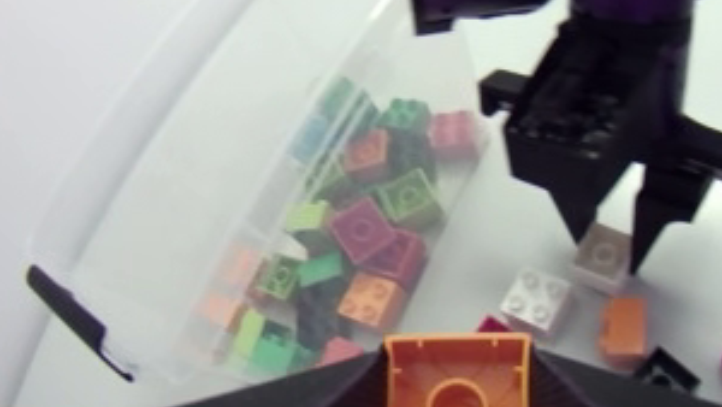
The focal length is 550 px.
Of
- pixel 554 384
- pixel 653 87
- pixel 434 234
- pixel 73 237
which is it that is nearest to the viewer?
pixel 554 384

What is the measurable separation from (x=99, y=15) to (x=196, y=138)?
0.33 m

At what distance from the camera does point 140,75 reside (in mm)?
334

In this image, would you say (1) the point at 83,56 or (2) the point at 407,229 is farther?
(1) the point at 83,56

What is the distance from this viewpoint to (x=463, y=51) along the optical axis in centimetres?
33.1

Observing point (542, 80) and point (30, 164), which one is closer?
point (542, 80)

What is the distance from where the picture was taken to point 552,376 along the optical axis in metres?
0.08

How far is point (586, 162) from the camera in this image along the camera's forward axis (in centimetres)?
17.7

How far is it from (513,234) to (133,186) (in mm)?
252

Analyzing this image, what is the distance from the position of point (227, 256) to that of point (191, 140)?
0.636ft

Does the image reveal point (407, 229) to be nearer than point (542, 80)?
No

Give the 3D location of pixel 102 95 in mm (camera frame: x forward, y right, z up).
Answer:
(596, -314, 128)

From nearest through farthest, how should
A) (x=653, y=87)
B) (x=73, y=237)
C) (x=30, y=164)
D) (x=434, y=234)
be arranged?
1. (x=653, y=87)
2. (x=73, y=237)
3. (x=434, y=234)
4. (x=30, y=164)

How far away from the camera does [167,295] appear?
0.36 metres

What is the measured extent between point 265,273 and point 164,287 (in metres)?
0.17

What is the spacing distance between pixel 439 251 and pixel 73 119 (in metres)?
0.46

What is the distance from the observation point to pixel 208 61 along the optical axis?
368 mm

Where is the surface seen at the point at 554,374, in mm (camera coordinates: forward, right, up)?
(83, 32, -29)

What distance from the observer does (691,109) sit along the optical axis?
1.080ft

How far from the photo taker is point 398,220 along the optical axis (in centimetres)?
31.3

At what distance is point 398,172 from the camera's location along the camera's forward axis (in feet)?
0.98

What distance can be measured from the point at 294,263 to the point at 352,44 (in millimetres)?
100

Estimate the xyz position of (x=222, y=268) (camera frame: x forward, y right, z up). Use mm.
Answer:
(195, -51, -23)
